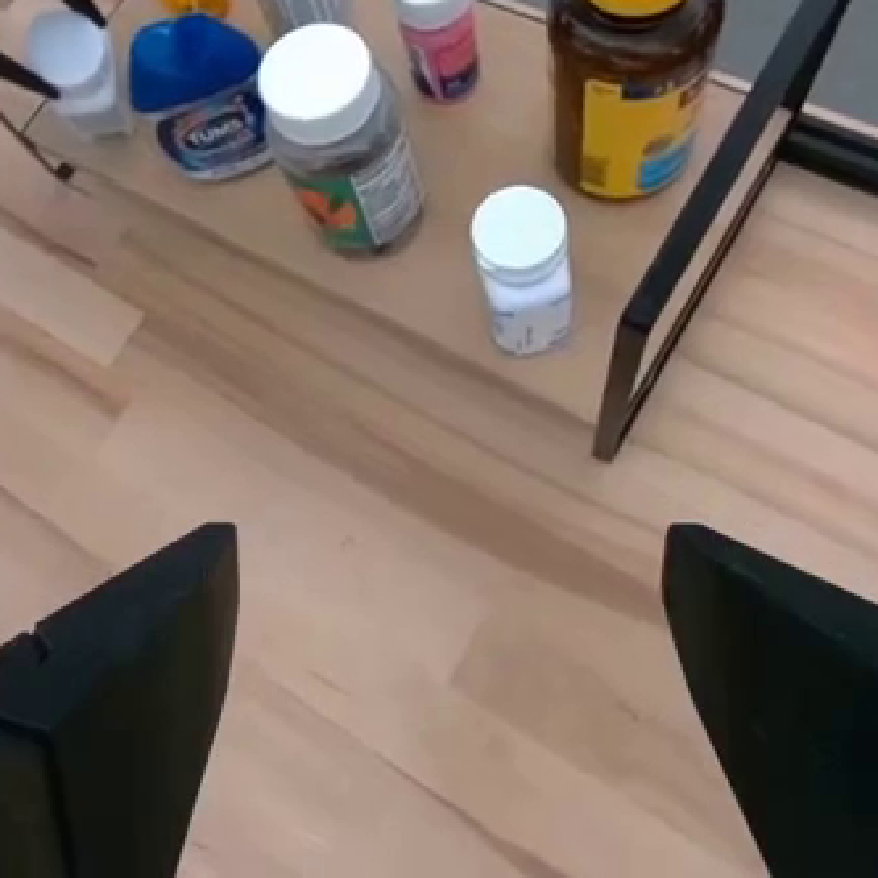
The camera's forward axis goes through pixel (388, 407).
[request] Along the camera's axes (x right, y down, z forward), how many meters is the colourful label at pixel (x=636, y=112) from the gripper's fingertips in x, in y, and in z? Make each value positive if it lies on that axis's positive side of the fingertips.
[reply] (0.100, -0.146, 0.260)
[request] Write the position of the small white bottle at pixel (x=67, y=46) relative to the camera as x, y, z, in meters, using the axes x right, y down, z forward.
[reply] (-0.159, -0.184, 0.434)
